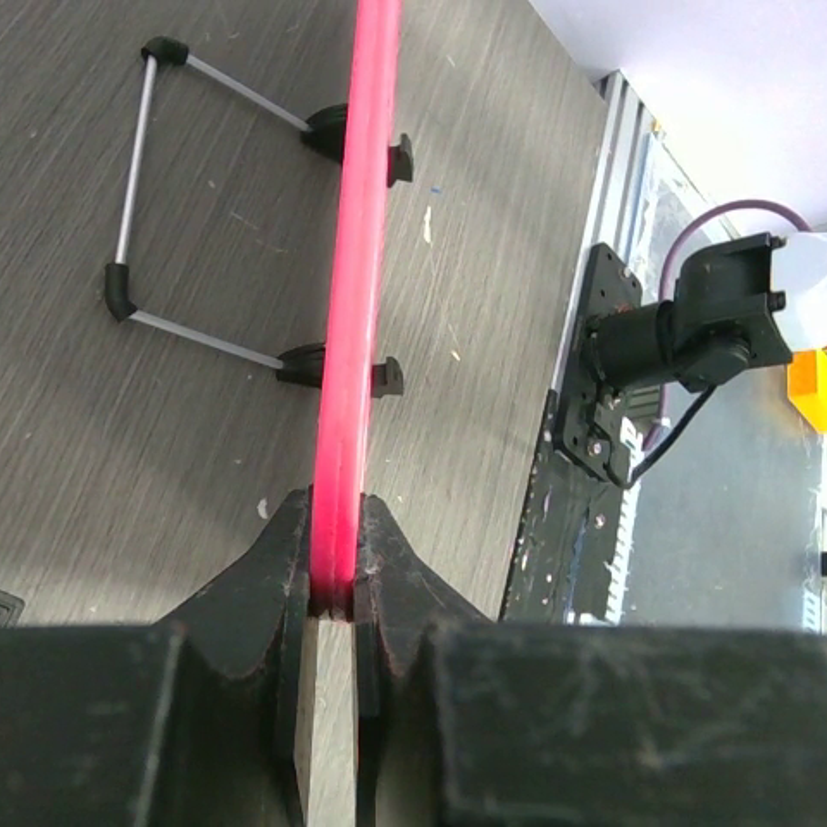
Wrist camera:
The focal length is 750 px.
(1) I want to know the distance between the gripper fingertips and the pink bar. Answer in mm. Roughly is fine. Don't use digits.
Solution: Fifty-four millimetres.
